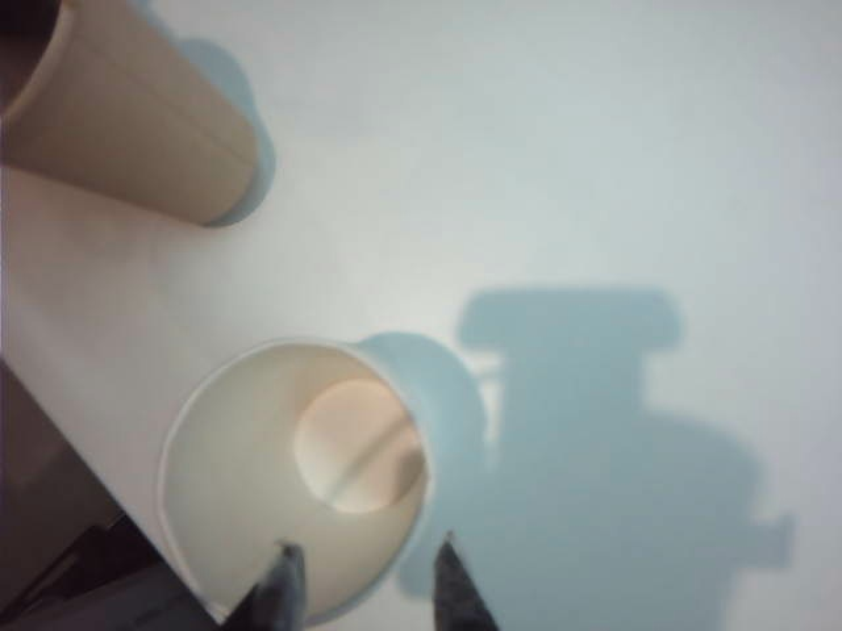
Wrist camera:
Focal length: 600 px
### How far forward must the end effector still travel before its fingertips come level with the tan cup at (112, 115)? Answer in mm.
108 millimetres more.

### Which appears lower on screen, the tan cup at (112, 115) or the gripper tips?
The gripper tips are lower in the shot.

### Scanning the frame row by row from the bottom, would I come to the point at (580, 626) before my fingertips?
Yes.

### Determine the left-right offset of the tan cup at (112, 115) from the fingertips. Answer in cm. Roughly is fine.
8 centimetres left or so.

